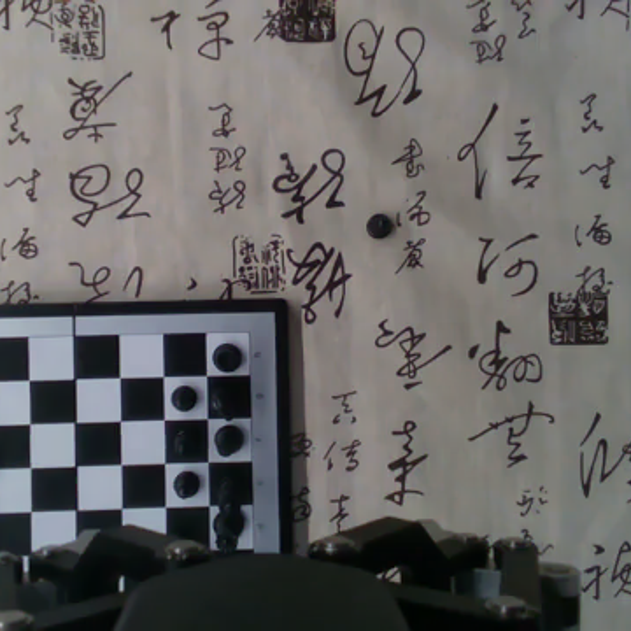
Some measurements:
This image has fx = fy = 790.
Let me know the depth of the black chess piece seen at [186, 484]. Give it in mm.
Around 406 mm.
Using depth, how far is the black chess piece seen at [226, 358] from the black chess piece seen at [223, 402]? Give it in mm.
Around 23 mm.
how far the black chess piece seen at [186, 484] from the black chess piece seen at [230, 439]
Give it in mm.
Around 32 mm.
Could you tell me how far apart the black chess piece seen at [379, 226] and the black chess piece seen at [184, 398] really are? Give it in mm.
Around 137 mm.
